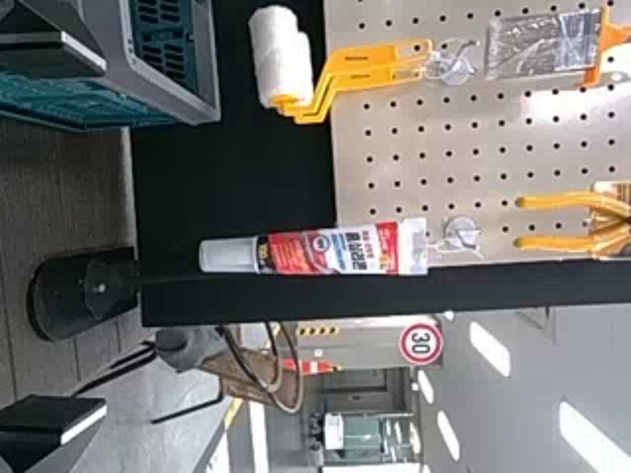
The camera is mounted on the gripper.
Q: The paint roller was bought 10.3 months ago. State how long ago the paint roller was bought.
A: The paint roller was bought 10.3 months ago.
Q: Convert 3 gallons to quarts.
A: 12 quarts
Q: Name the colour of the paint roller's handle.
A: The paint roller's handle is yellow.
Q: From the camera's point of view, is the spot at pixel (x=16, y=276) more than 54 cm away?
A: No
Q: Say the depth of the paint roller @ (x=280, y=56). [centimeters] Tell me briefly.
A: 37 cm, roughly.
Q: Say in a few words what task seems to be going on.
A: Picking or hanging pegboard items
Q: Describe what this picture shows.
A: Turned on its side, the picture shows a pegboard with hardware items hanging from it, including a paint roller, a tube and a yellow-handled tool, with a chair, a round sign and ceiling lights in the room behind.
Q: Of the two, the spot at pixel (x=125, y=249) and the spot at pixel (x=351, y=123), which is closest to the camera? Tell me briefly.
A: The spot at pixel (x=351, y=123) is closer to the camera.
